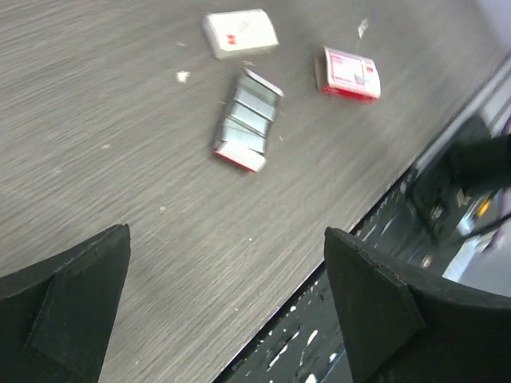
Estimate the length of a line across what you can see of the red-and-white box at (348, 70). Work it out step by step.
Actual size ≈ 4.4 cm
Edges: (342, 96), (353, 54)
Size in the image = √((353 − 342)² + (96 − 54)²) = 43 px
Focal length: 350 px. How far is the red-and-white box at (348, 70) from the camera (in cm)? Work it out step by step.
Depth = focal length × actual size / size in the image = 350 × 4.4 / 43 = 35.8 cm
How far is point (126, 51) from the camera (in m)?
0.248
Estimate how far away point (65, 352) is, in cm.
9.2
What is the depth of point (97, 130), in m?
0.229
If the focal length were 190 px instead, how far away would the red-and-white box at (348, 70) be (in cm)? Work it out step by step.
Depth = focal length × actual size / size in the image = 190 × 4.4 / 43 = 19.4 cm
